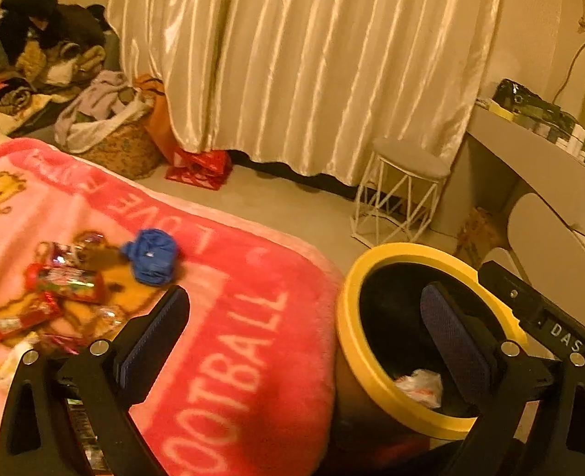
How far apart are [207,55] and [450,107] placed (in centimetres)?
118.4

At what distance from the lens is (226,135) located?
4.649 ft

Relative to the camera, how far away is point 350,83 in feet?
3.763

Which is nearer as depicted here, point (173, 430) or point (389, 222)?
point (173, 430)

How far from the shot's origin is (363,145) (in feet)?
4.237

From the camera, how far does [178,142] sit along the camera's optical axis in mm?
1330

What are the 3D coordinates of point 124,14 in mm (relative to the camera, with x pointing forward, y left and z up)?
(1073, 1039, 1298)

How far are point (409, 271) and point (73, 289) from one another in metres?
0.409

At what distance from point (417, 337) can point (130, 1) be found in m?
2.030

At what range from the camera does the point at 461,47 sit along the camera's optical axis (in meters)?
0.883

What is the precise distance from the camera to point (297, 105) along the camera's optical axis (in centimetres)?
125.1

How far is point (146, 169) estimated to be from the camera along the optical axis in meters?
1.340

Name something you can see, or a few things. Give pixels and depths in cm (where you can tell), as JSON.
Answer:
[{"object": "curtain", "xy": [301, 34], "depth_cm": 105.2}, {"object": "stool", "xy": [407, 188]}, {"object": "wrappers", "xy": [57, 287]}, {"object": "pink blanket", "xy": [232, 333], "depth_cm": 25.6}]

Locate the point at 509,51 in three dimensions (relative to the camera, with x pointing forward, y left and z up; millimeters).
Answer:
(851, -1077, 889)

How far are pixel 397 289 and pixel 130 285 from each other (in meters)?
0.342

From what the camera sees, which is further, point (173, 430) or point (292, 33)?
point (292, 33)

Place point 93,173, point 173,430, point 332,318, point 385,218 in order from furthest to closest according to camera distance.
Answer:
point 385,218
point 93,173
point 332,318
point 173,430

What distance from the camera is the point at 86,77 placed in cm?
111.2
